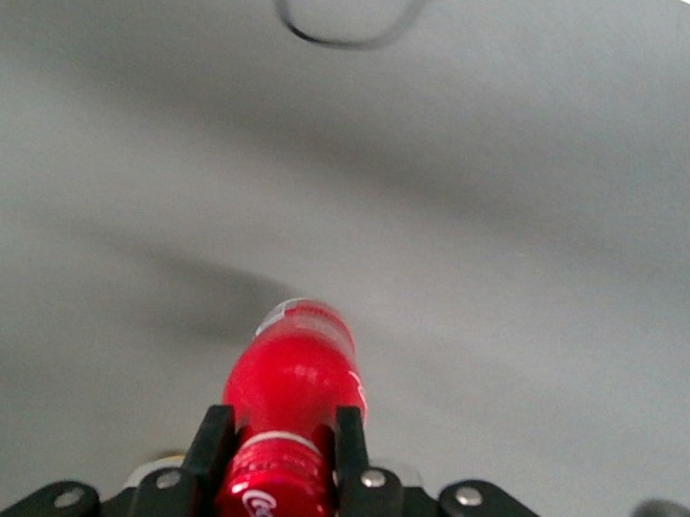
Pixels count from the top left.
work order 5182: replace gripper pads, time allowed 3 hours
What is the Euclidean distance between pixel (39, 345) and the bottle located at (293, 384)? 32.1 cm
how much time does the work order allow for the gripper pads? the work order allows 3 hours.
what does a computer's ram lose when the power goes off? the data stored in it
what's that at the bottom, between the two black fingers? a red bottle
Would you say pixel (500, 154) sits under 90 cm away from the camera? Yes or no? yes
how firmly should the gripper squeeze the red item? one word gently
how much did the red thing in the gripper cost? can't tell from the photo
